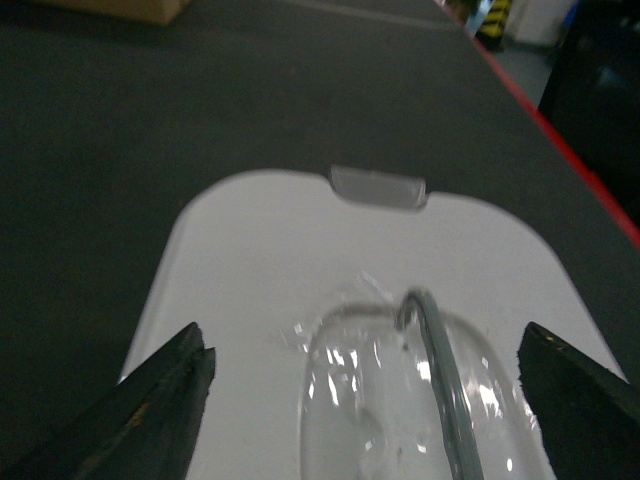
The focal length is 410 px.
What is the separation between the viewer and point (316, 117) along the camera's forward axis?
687mm

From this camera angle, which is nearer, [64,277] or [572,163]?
[64,277]

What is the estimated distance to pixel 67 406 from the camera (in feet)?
0.966

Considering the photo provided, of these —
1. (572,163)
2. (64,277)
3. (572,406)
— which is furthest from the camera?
(572,163)

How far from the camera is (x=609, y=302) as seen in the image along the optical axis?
0.495 meters

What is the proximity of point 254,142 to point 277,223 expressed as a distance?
39.5cm

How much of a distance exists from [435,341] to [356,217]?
3.75 inches

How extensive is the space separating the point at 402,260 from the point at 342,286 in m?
0.045

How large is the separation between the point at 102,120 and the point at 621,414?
651 mm

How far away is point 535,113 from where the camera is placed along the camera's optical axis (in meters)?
0.881

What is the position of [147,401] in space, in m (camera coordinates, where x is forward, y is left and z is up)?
(0.072, 0.032, -0.028)

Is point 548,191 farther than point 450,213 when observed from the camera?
Yes

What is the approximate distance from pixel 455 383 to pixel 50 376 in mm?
303

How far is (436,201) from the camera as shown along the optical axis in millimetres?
282

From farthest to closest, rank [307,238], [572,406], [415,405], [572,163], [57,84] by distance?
1. [572,163]
2. [57,84]
3. [307,238]
4. [415,405]
5. [572,406]

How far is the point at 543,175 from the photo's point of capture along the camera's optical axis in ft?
2.290

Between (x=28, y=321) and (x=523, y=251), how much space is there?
0.393m

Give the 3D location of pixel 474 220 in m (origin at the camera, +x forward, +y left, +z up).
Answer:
(0.276, -0.102, 0.019)

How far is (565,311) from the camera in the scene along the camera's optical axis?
237 millimetres

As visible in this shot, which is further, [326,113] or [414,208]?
[326,113]

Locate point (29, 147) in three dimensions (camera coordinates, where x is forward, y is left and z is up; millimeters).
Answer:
(498, 368, 126)

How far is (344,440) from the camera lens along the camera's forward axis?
0.532ft

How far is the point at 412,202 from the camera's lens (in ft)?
0.901
